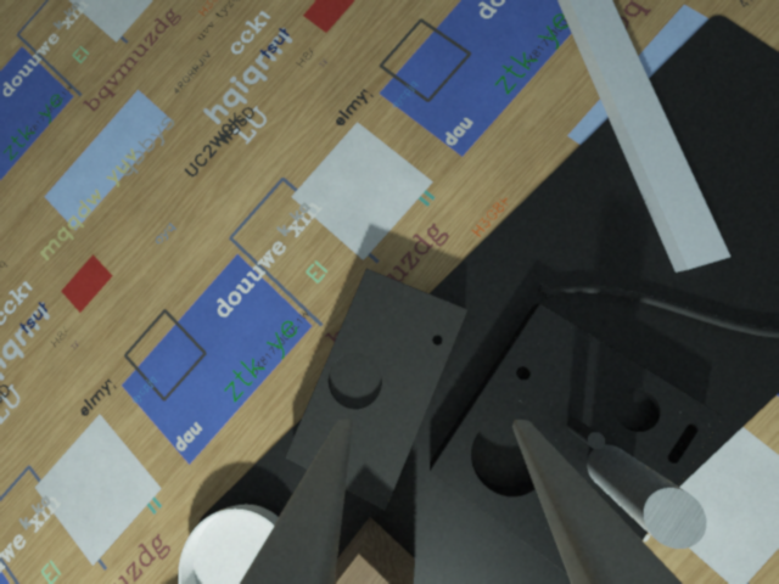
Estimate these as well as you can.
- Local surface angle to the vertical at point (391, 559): 0 degrees
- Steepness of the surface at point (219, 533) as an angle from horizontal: 0 degrees
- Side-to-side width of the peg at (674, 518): 2.6 cm
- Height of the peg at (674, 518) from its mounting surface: 5.6 cm
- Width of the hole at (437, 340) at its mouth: 0.7 cm
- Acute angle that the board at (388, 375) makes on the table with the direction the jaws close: 67 degrees
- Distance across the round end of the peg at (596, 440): 0.9 cm
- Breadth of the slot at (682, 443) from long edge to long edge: 0.7 cm
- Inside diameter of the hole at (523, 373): 0.9 cm
